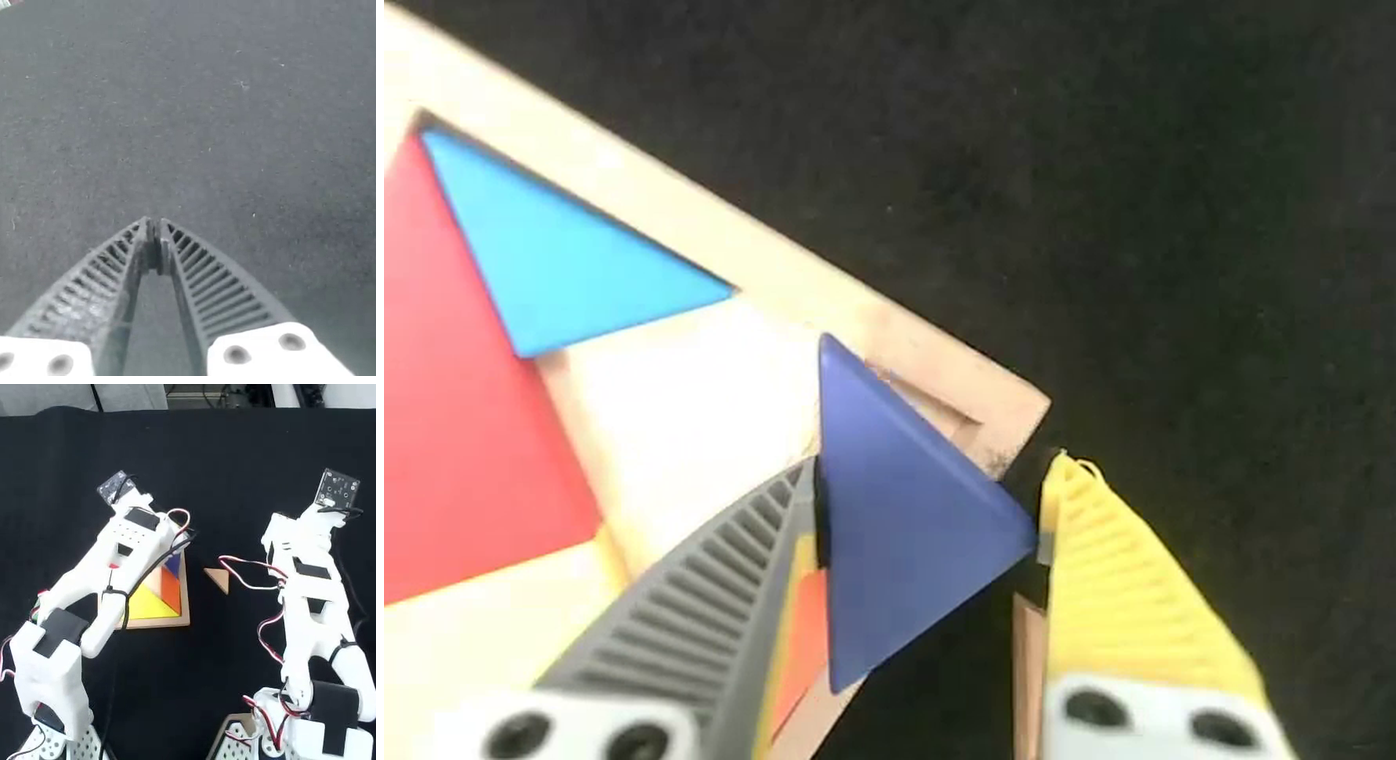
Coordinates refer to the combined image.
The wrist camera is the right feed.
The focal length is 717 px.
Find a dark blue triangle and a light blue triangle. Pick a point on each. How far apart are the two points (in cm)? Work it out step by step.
Dark blue triangle: at (905, 523), depth ~ 12.0 cm
Light blue triangle: at (558, 252), depth ~ 11.9 cm
Difference in the image plane ~ 7.3 cm
Depth difference = 12.0 - 11.9 = 0.1 cm
Straight-line distance = sqrt(difference in the image plane**2 + depth difference**2) = sqrt(7.3**2 + 0.1**2) = 7.3 cm
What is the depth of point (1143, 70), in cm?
13.6
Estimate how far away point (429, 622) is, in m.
0.13
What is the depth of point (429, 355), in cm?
11.8
